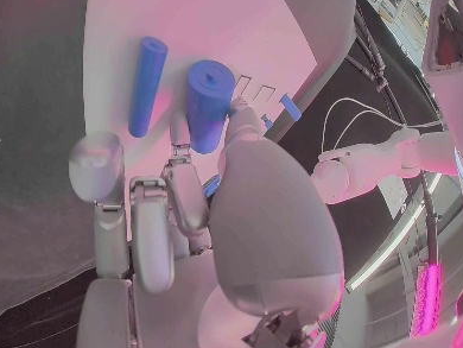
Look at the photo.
What's the distance from my viewpoint to the blue cylinder @ (152,55)?
=> 6.6 cm
Please tell me how long the blue cylinder @ (152,55) is.
=> 4.9 cm
